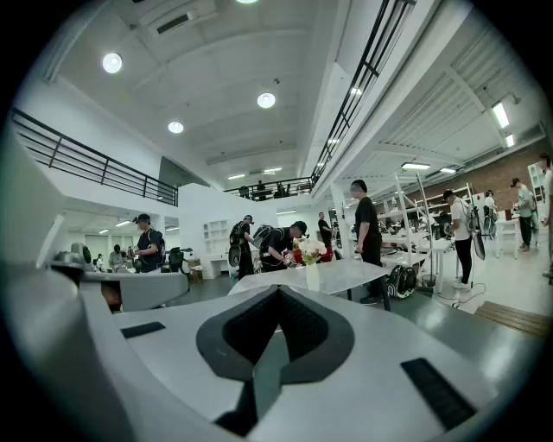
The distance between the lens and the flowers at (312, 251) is 0.7 m.
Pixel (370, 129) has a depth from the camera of 1.6 m.
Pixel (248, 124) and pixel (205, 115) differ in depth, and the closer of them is pixel (205, 115).
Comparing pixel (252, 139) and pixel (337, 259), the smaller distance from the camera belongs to pixel (337, 259).
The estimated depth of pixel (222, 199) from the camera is 4.4 m.
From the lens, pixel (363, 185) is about 1.7 m away.
